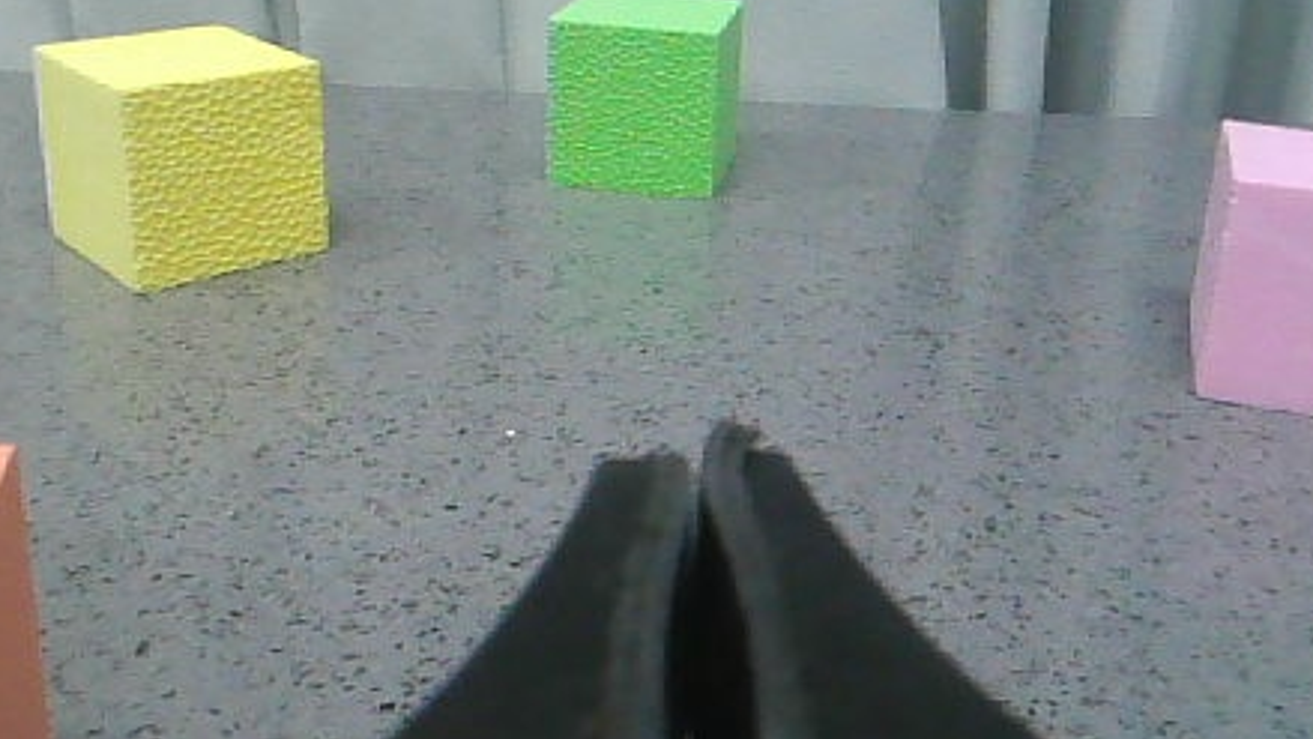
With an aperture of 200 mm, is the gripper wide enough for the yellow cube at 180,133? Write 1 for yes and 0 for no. 1
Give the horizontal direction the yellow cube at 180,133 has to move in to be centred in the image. right
